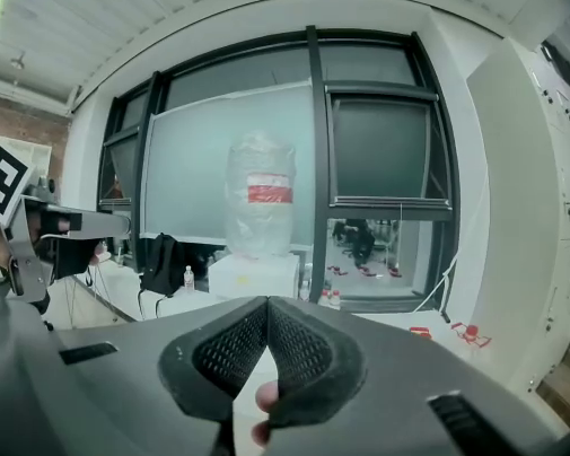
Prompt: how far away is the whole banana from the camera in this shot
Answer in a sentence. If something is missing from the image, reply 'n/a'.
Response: n/a

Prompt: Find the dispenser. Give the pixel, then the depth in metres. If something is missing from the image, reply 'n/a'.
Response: (255, 270), 0.538 m

